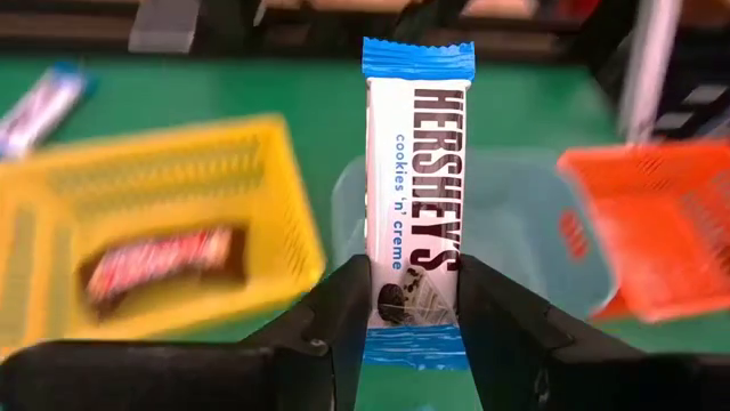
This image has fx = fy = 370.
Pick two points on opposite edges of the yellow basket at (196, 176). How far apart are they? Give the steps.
Real size ≈ 11.3 cm
Edges: (136, 137), (167, 333)
Size in the image = √((167 - 136)² + (333 - 137)²) = 198 px
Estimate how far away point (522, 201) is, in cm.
26.0
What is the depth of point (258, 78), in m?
0.323
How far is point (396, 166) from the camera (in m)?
0.098
